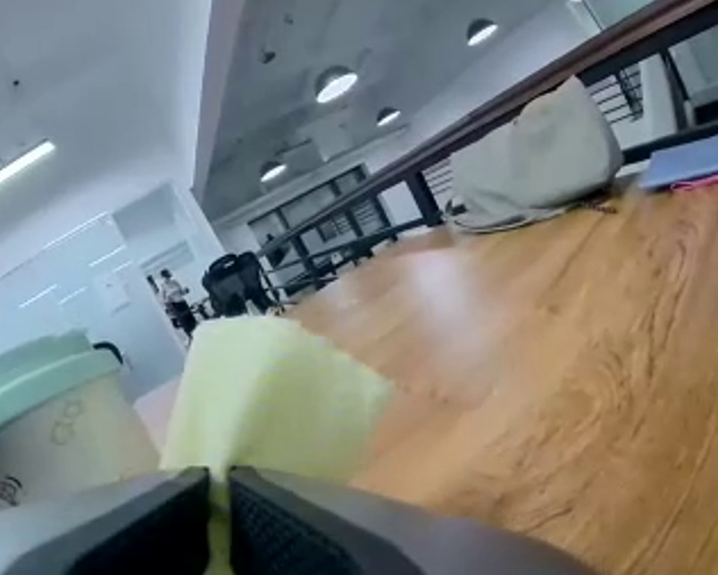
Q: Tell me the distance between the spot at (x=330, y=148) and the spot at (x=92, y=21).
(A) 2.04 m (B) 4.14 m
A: (B)
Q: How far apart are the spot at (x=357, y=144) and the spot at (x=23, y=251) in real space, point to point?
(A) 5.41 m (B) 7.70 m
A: (A)
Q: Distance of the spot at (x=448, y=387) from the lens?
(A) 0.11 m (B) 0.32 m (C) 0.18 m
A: (B)
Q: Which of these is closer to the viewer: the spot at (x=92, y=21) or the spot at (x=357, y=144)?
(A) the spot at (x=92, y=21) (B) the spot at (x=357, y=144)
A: (A)
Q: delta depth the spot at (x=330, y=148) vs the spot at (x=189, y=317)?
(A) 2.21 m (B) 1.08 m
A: (A)
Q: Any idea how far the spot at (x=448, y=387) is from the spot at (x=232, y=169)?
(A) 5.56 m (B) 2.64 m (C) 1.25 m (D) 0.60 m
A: (A)
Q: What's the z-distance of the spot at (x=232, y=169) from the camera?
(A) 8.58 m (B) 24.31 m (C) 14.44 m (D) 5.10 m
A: (D)
